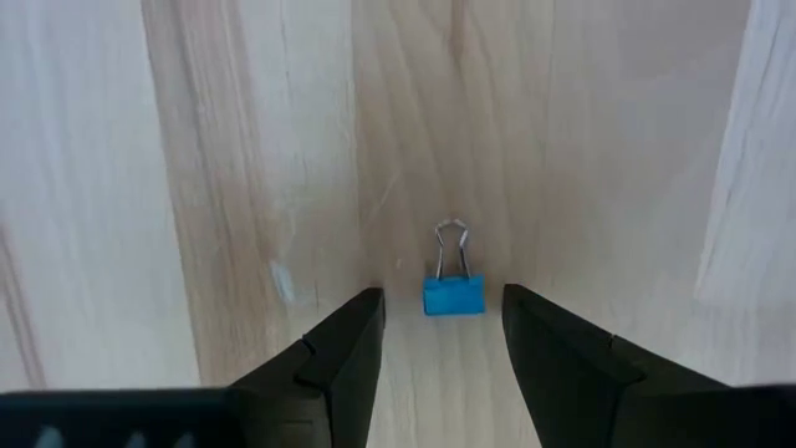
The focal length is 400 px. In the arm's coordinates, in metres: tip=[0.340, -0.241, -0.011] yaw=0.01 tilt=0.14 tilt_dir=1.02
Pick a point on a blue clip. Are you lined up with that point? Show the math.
Blue clip: pixel (453, 295)
Spot straight below the gripper: (438, 298)
Offset right in the picture ≈ 0.002 m
Offset up in the picture ≈ 0.004 m
Picture right, in the arm's axes = (cos(yaw), sin(yaw)) = (cos(0.01), sin(0.01)) = (1.000, 0.010)
Picture up, in the arm's axes = (-sin(yaw), cos(yaw)) = (-0.010, 1.000)
Move = offset right · picture right + offset up · picture up = 0.002 · (1.000, 0.010) + 0.004 · (-0.010, 1.000) = (0.002, 0.004) m
New position = tip + move = (0.340, -0.241) + (0.002, 0.004) = (0.342, -0.237) m
Length of the move = √(0.002² + 0.004²) = 0.004 m
Lined up (within 0.02 m)? 0.004 < 0.02, so yes
